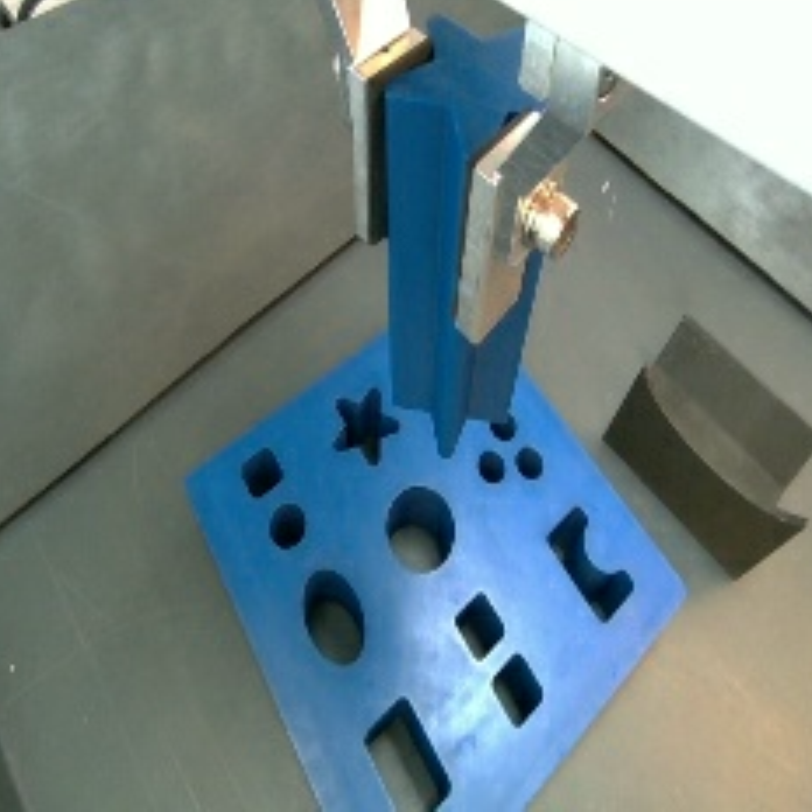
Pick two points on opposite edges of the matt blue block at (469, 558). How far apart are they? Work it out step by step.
True size ≈ 22.5 cm
Endpoints: (278, 697), (593, 468)
Apparent size = √((593 − 278)² + (697 − 468)²) = 389 px
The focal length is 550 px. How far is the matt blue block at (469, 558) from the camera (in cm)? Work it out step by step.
Distance from the camera = focal length × true size / apparent size = 550 × 22.5 / 389 = 31.8 cm
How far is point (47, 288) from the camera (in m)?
0.38
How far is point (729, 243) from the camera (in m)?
0.54
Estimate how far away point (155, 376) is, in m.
0.42
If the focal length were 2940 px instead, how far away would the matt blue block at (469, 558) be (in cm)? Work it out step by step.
Distance from the camera = focal length × true size / apparent size = 2940 × 22.5 / 389 = 170.1 cm
